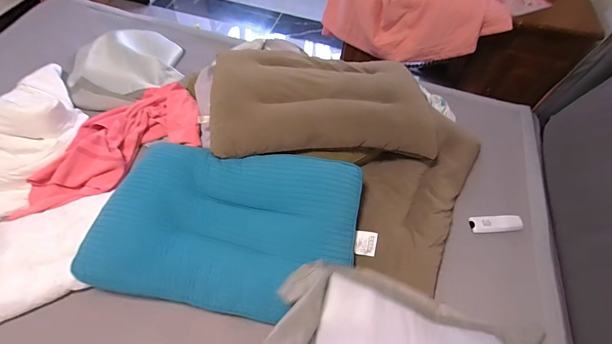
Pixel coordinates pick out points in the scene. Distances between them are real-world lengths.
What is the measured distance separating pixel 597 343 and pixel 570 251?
0.728ft

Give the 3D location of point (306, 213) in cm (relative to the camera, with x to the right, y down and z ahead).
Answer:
(0.2, 10.5, 83.9)

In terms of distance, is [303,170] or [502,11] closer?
[303,170]

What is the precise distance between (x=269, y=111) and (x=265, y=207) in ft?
0.84

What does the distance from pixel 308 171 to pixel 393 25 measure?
3.308 ft

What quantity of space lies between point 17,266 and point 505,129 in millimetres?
1570

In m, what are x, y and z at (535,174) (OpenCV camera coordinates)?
(0.771, 0.008, 1.107)

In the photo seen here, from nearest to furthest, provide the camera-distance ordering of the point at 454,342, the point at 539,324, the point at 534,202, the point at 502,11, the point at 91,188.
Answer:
the point at 454,342 → the point at 539,324 → the point at 91,188 → the point at 534,202 → the point at 502,11

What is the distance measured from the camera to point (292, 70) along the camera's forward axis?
97.5cm

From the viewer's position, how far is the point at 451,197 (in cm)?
103.0

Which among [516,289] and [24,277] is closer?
[24,277]

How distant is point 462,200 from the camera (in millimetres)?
1058

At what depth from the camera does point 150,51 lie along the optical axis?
49.96 inches

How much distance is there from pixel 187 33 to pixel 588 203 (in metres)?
1.47

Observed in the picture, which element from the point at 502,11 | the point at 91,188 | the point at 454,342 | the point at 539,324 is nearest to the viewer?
the point at 454,342

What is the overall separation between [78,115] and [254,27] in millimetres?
1765

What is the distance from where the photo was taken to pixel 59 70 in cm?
117.9

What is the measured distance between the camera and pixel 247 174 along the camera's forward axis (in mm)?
845

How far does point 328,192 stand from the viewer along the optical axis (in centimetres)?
84.3

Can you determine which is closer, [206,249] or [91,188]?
[206,249]

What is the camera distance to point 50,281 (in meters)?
0.80

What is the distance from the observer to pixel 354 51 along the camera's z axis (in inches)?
66.50

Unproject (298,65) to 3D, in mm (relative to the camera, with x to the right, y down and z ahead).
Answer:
(-23, -331, 1021)
